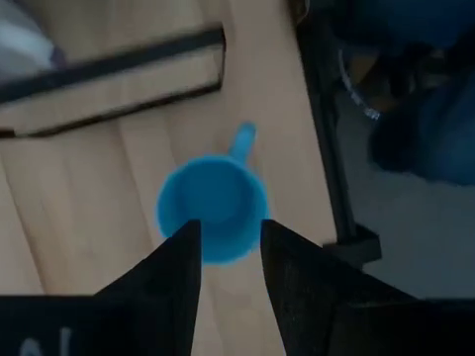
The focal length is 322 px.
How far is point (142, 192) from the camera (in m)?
0.35
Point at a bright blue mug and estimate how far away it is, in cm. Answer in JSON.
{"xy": [212, 207], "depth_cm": 29.0}
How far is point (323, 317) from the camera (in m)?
0.06
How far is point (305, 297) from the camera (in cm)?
7.2
